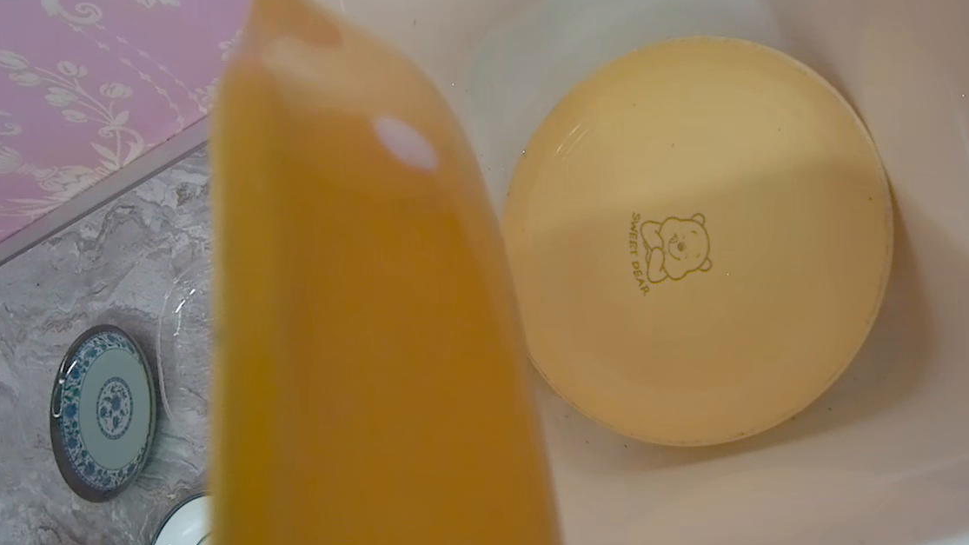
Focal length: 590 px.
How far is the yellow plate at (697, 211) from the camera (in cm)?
28.3
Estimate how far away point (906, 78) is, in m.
0.205
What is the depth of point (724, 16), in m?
0.346
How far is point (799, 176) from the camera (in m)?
0.276
